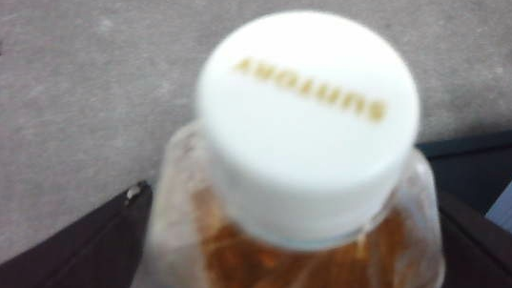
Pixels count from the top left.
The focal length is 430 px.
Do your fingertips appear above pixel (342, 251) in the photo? Yes
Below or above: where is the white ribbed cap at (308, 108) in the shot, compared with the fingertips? Above
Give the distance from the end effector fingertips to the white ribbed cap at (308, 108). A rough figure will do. About 3 inches
